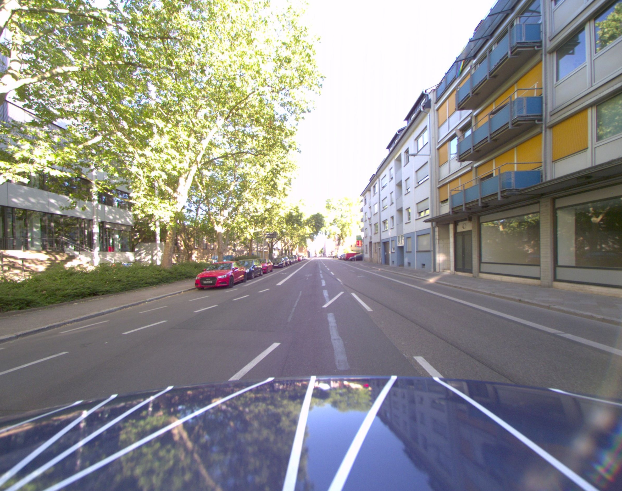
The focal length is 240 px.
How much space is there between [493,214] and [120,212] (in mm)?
33474

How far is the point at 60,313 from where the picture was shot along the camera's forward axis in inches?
300

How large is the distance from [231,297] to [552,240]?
12.7m

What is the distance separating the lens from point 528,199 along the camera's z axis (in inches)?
366

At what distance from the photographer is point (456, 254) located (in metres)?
14.8

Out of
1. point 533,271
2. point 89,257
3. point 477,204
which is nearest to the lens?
point 533,271

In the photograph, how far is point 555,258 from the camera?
8.65m

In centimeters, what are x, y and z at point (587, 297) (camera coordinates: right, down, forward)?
(897, 168, 752)

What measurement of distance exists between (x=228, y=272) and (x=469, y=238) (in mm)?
13725

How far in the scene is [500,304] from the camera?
7.70 m

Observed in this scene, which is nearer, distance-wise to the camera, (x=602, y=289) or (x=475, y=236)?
(x=602, y=289)

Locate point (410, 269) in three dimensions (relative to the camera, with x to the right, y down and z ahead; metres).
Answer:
(9.03, 2.26, 21.40)

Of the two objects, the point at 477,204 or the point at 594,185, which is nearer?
the point at 594,185

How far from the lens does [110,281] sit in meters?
10.8

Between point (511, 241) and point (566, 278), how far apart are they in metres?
4.96

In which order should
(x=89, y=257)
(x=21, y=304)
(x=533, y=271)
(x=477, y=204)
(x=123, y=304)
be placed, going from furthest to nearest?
1. (x=89, y=257)
2. (x=477, y=204)
3. (x=533, y=271)
4. (x=123, y=304)
5. (x=21, y=304)

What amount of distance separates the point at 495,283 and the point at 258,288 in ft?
38.3

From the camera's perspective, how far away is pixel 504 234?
41.5 feet

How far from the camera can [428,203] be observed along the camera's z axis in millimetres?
18605

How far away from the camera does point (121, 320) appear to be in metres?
7.12

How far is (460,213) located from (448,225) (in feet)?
16.2

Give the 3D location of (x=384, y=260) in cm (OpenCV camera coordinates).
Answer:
(999, 216, 3186)
